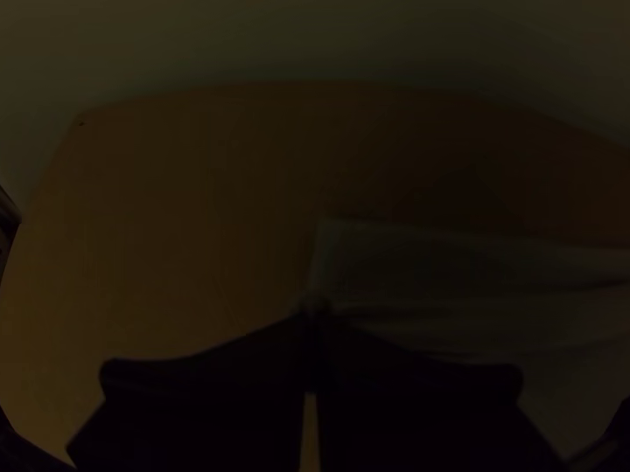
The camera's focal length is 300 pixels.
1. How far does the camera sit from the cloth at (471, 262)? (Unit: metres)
0.167 m
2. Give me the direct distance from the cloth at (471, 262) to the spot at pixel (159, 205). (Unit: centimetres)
21.9 cm
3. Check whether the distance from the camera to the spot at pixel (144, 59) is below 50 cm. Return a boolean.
true
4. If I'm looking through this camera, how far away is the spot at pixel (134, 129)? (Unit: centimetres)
25.3 cm
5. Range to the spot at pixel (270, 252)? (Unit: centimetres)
19.0 cm
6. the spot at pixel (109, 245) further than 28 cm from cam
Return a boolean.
false
